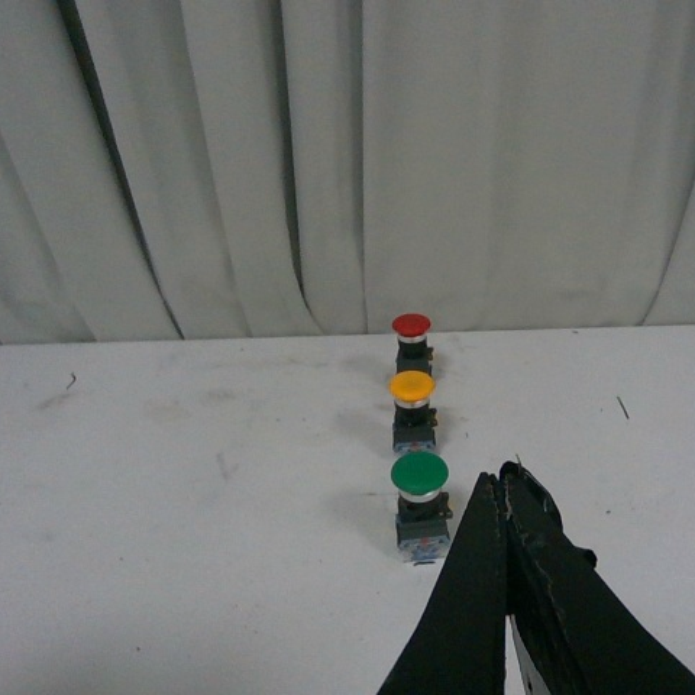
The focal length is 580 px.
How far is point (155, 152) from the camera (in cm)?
57.0
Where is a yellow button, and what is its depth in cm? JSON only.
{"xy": [413, 387], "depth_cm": 47.1}
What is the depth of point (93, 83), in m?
0.55
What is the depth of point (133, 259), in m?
0.64
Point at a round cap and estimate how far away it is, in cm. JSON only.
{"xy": [419, 474], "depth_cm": 38.1}
